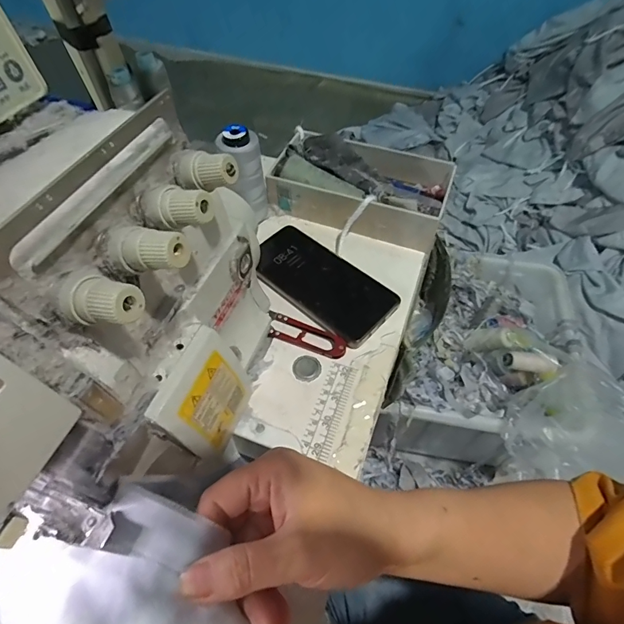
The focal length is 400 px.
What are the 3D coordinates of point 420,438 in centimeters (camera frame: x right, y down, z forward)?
(29.2, 34.2, 107.0)

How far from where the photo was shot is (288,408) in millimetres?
350

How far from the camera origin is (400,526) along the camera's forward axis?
0.705ft

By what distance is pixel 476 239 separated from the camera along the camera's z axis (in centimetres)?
163.0

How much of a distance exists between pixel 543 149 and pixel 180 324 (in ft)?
6.100

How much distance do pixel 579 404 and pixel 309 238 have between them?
70.0 cm

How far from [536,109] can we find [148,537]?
6.572ft

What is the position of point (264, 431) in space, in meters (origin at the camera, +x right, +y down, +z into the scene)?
(-0.041, 0.101, 0.336)

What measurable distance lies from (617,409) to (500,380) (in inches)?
8.27

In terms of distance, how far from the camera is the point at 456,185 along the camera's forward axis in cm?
169.0

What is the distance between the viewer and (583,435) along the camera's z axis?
786 millimetres

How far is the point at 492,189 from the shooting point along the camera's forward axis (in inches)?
65.70

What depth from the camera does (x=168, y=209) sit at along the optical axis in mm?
201

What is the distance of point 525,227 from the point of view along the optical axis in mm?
1590

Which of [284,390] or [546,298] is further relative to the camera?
[546,298]

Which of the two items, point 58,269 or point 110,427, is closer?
point 58,269

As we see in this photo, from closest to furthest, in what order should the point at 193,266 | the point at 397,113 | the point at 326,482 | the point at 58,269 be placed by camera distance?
the point at 58,269, the point at 326,482, the point at 193,266, the point at 397,113

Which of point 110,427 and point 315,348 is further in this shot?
point 315,348

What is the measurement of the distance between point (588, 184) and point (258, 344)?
5.469ft

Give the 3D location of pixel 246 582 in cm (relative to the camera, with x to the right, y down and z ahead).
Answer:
(-3.0, 12.5, 18.2)

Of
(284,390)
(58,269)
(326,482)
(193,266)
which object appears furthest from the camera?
(284,390)

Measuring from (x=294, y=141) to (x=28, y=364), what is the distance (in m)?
0.445

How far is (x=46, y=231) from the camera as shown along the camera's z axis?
178 mm
